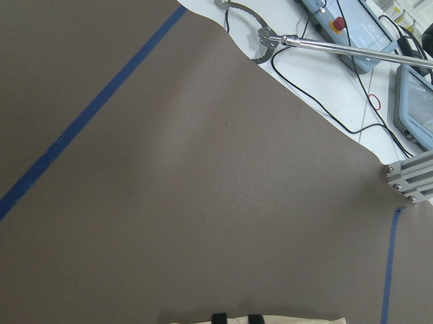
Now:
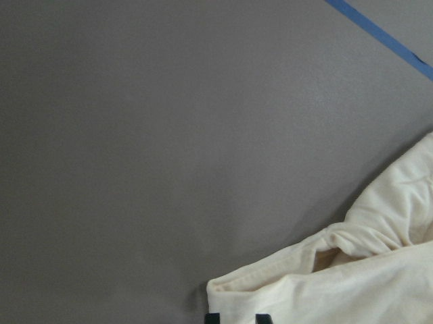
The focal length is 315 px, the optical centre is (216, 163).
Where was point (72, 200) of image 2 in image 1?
out of view
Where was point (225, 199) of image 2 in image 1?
out of view
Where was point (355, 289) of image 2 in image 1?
out of view
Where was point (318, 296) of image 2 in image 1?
out of view
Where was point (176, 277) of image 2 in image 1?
out of view
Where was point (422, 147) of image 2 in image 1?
out of view
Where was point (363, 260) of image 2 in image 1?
out of view
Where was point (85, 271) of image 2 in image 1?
out of view
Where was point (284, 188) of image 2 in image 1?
out of view
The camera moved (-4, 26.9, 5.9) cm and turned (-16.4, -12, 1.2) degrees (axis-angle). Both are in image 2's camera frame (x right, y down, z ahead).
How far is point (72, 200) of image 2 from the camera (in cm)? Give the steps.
Same point in image 1: out of view, so can't triangulate
Estimated depth ≈ 16.4 cm
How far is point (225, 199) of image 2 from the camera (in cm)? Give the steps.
Same point in image 1: out of view, so can't triangulate
Estimated depth ≈ 18.6 cm
